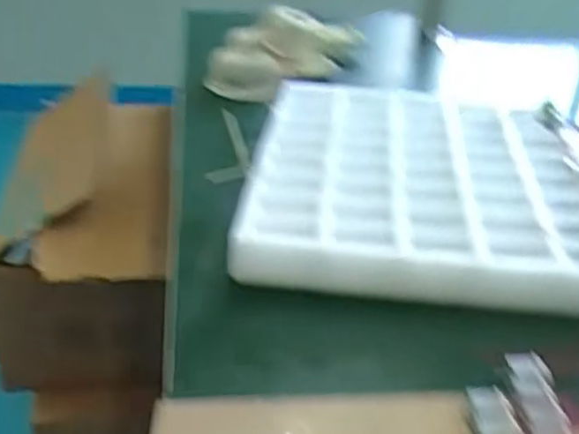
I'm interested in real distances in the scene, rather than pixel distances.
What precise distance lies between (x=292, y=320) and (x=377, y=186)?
0.151 m

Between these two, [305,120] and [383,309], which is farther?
[305,120]

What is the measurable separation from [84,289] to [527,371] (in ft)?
2.298

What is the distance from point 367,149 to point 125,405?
2.222 feet

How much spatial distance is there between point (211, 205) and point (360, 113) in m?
0.187

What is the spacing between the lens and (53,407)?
1130 mm

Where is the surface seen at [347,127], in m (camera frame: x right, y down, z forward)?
(0.059, -0.091, 0.702)

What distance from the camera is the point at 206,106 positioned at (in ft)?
2.881

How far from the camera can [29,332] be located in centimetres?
107.4

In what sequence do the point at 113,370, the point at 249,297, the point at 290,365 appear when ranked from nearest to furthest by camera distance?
the point at 290,365, the point at 249,297, the point at 113,370

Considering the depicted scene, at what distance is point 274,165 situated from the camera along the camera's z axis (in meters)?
0.632

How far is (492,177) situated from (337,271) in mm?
195

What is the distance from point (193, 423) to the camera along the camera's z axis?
410 mm

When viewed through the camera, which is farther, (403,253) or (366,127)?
(366,127)

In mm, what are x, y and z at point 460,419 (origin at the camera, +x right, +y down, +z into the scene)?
(100, 119, 404)

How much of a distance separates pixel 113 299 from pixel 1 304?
0.633ft

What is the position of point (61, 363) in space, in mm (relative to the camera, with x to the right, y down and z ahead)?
(-352, 227, 1097)

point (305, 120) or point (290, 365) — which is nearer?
point (290, 365)

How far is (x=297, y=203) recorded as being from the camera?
56.6 cm

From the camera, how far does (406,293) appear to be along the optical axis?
1.679ft

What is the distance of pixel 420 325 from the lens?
0.500 meters

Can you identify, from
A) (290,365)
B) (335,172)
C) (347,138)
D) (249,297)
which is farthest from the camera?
(347,138)

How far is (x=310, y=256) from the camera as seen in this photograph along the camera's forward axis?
20.00 inches
